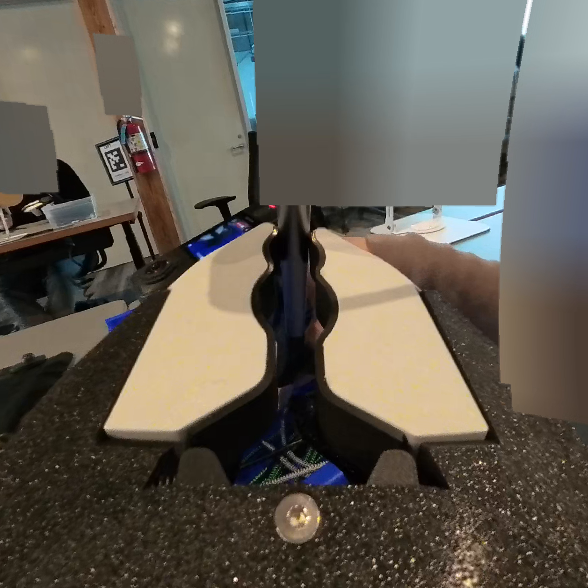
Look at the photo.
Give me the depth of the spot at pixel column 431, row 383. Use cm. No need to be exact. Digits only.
7
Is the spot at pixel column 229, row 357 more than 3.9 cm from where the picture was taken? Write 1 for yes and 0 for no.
1
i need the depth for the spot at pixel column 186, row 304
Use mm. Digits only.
91
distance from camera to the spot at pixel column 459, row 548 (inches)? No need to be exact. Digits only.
2
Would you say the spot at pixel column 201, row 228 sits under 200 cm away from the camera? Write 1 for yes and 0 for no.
0
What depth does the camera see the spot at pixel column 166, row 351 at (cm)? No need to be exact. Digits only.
8
